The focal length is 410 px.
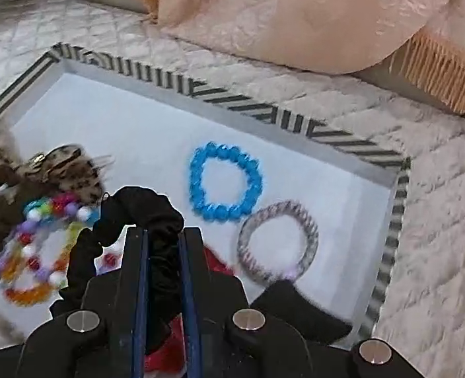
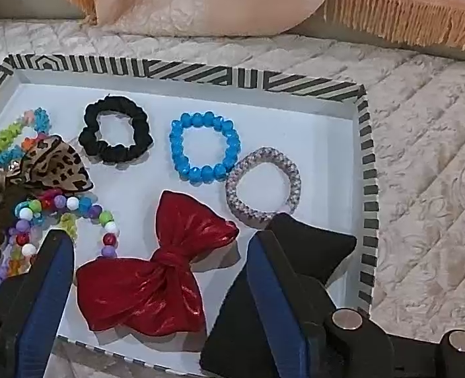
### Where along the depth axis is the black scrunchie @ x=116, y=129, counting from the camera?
The camera is 32.7 cm from the black scrunchie @ x=116, y=129.

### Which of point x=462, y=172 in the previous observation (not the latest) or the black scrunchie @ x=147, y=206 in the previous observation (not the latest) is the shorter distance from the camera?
Going with the black scrunchie @ x=147, y=206 in the previous observation (not the latest).

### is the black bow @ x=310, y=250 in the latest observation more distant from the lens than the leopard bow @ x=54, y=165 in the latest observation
No

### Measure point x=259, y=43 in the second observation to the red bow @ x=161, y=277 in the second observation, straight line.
That's roughly 26.6 cm.

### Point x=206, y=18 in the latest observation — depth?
Around 38.3 cm.

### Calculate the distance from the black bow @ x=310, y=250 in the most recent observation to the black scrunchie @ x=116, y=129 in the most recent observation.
They're about 19.0 cm apart.

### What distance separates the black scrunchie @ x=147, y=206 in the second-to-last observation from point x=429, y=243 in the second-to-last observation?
I'd say 23.8 cm.

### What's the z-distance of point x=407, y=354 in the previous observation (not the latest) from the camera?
Roughly 23.9 cm.

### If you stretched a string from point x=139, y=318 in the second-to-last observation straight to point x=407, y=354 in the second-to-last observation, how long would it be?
About 22.2 cm apart.

